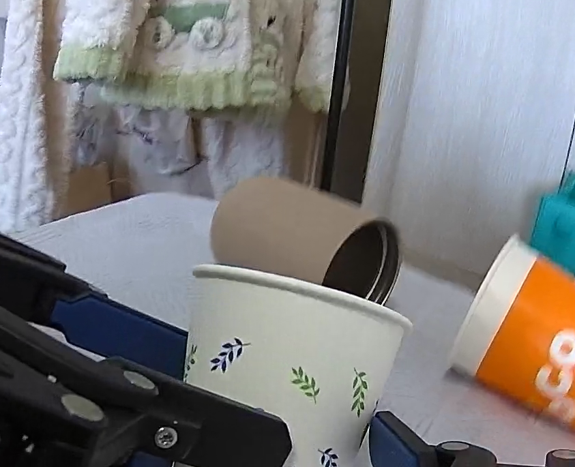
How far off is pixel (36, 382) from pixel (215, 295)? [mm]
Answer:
Estimated: 67 mm.
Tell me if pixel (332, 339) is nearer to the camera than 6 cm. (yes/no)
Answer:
no
